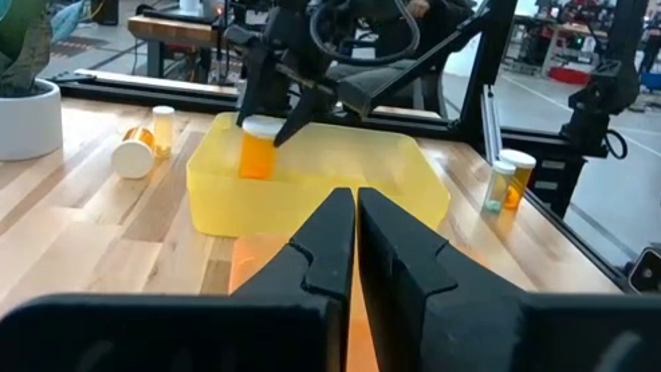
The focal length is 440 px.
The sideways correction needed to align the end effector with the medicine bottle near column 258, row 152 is 8.6 cm to the left.
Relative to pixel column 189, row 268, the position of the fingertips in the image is higher.
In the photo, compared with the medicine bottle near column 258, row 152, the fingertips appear lower.
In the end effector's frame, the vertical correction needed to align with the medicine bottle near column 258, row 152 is 13.9 cm down.
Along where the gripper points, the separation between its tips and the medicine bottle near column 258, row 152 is 37.5 cm.
